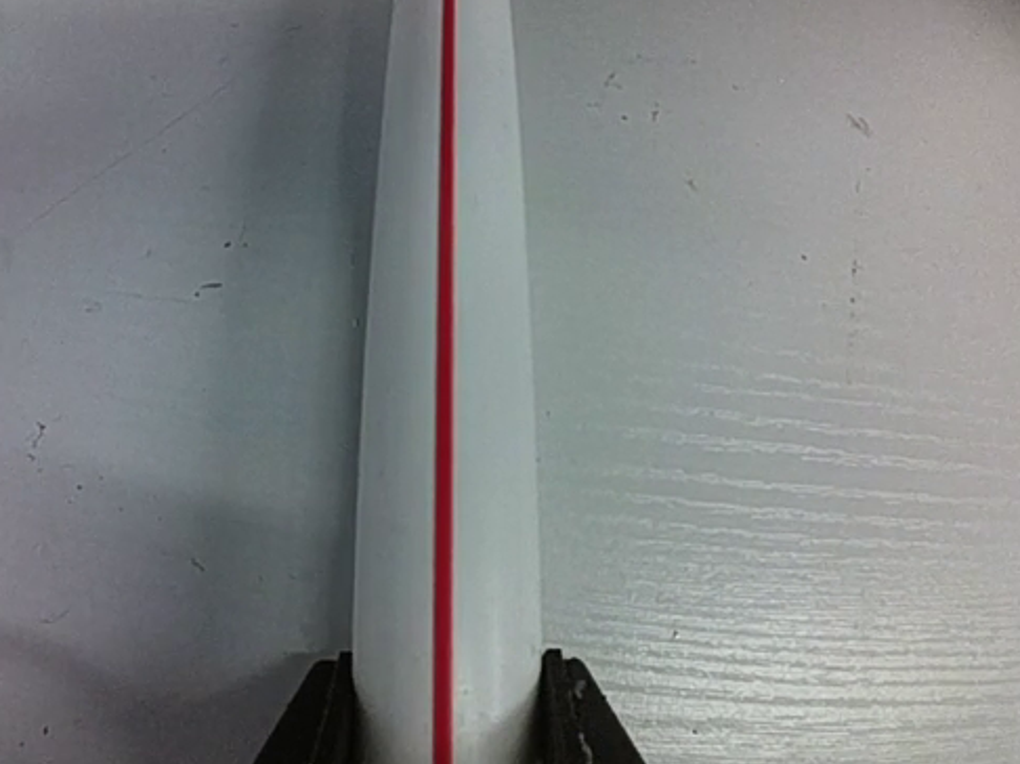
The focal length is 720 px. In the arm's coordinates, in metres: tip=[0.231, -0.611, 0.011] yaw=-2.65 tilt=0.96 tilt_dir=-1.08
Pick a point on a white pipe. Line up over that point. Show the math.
White pipe: at (397, 597)
Going straight down, the gripper lands at: (458, 684)
Offset right in the image ≈ -0.008 m
Offset up in the image ≈ 0.011 m
Image right, in the arm's axes = (cos(yaw), sin(yaw)) = (cos(-2.65), sin(-2.65)) = (-0.882, -0.472)
Image up, in the arm's axes = (-sin(yaw), cos(yaw)) = (0.472, -0.882)
Move = offset right × image right + offset up × image up = -0.008 × (-0.882, -0.472) + 0.011 × (0.472, -0.882) = (0.012, -0.006) m
Goal = tip + move = (0.231, -0.611) + (0.012, -0.006) = (0.243, -0.617) m
Distance to move = √(0.012² + (-0.006)²) = 0.013 m
Lined up before the move (within 0.02 m)? 0.013 < 0.02, so yes
